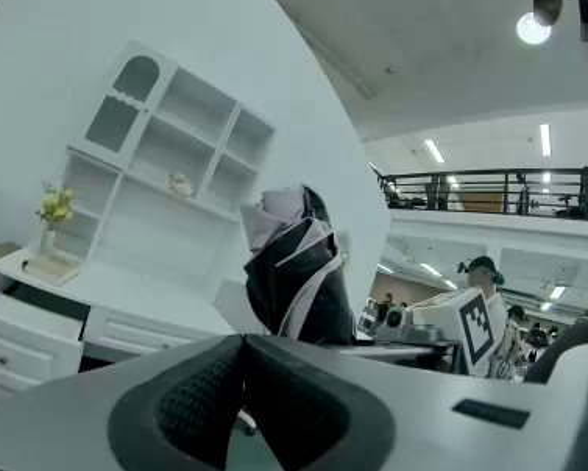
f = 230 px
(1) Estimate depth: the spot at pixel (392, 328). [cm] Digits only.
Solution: 25
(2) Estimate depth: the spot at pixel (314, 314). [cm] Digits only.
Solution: 18
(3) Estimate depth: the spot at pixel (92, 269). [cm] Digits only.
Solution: 91
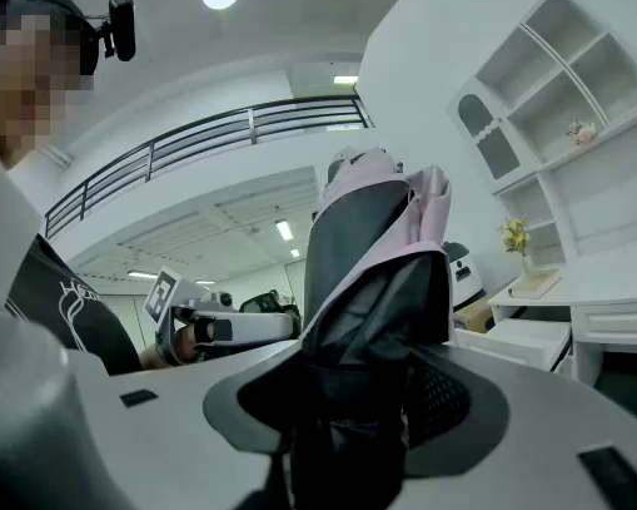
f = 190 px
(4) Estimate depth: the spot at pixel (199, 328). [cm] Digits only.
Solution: 18
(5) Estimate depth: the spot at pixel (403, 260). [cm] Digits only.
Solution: 9
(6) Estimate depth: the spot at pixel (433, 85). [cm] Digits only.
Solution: 108
